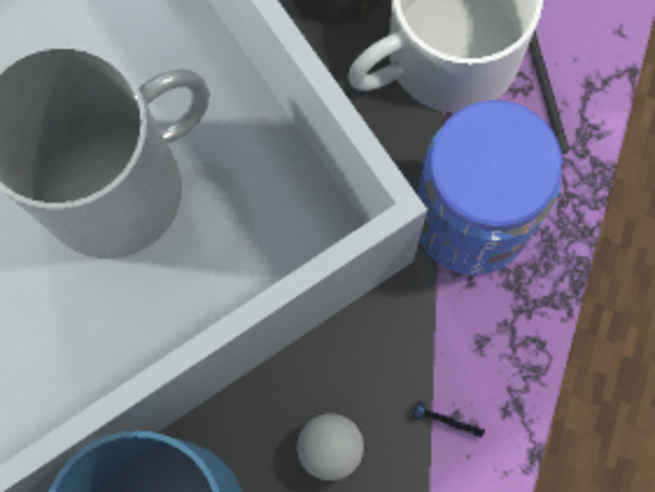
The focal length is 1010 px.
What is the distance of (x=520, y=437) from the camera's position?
2.024 feet

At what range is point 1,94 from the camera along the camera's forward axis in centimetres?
56.6

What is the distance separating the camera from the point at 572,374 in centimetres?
149.2

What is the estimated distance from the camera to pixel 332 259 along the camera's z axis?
1.714 ft

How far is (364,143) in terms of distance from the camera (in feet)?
1.76

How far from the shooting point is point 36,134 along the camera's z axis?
2.053ft

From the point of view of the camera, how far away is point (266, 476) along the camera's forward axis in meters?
0.61

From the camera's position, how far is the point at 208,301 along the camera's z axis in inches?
25.11
